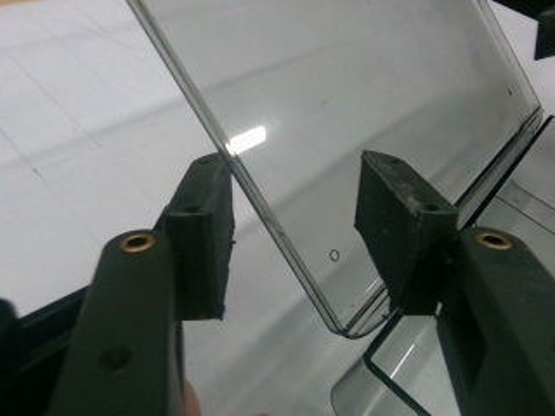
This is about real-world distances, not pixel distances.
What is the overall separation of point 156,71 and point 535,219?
234 millimetres

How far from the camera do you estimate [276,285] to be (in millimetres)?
151

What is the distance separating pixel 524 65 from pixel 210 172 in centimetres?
38.0

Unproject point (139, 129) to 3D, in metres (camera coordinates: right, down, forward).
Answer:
(-0.072, -0.041, 0.194)

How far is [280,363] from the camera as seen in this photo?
0.431 ft

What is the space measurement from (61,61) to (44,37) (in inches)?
1.15

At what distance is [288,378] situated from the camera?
129 mm

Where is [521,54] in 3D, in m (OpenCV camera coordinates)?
(0.238, -0.150, 0.365)

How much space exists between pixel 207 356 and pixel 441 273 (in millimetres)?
87

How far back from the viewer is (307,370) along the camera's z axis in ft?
0.431

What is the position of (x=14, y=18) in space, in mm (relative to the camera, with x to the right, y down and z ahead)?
(-169, -122, 238)

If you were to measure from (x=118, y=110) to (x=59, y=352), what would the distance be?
0.550 feet

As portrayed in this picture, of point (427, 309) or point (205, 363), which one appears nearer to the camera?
point (427, 309)

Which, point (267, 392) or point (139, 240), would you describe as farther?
point (267, 392)

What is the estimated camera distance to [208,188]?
83mm

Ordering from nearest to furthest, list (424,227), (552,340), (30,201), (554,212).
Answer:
(552,340), (424,227), (30,201), (554,212)

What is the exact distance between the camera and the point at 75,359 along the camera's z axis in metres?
0.047

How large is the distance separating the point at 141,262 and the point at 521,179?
23.6cm

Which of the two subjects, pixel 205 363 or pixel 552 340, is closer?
pixel 552 340

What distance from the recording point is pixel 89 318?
5.3 centimetres

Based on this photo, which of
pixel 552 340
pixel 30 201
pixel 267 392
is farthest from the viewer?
pixel 30 201

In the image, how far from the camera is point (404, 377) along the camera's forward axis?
13.6 centimetres

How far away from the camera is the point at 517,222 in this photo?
0.661 feet
